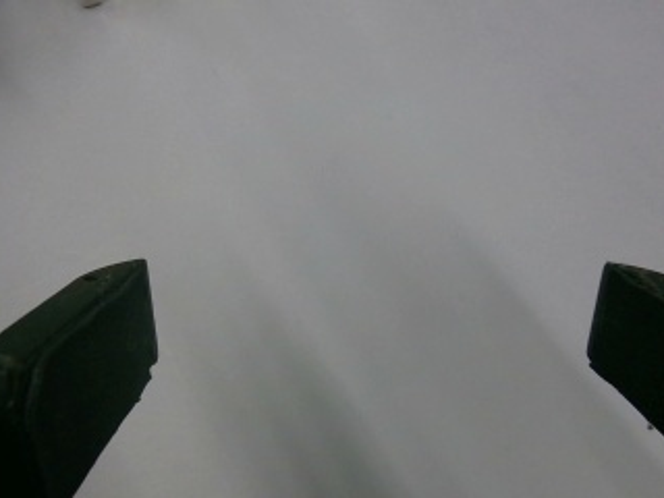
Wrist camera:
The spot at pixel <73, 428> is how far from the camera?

It's about 2.5 inches away.

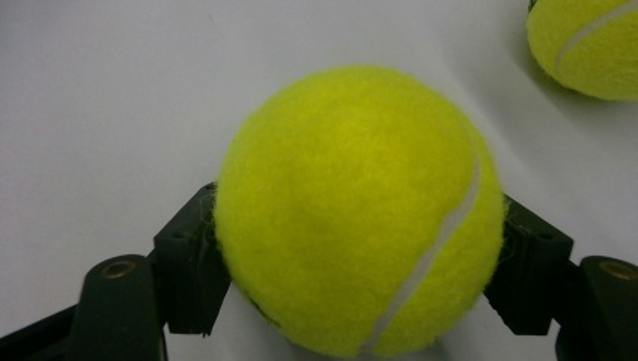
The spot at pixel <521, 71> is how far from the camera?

It's about 5.2 inches away.

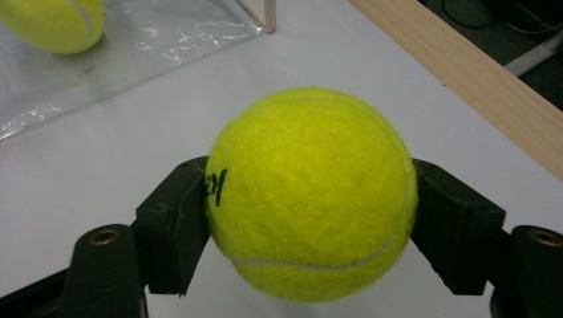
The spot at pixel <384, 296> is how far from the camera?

It's about 6.8 inches away.

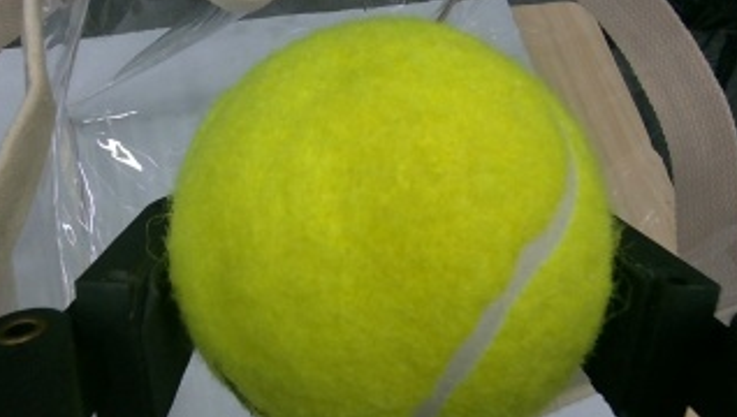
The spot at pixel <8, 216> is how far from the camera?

It's about 3.7 inches away.

